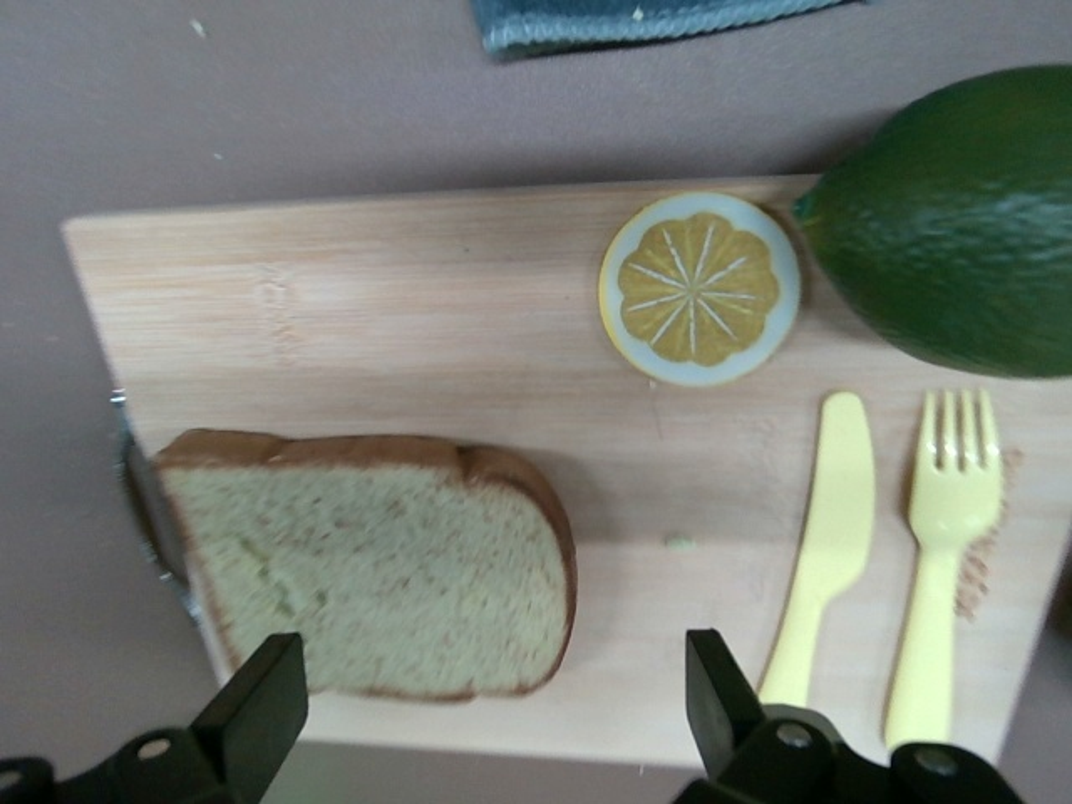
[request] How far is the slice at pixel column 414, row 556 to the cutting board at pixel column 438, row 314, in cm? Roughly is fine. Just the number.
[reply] 9
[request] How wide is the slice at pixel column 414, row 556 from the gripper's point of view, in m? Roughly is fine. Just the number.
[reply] 0.15
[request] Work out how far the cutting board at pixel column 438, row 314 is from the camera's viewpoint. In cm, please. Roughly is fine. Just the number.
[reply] 21
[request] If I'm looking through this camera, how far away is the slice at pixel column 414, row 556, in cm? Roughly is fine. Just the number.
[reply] 23
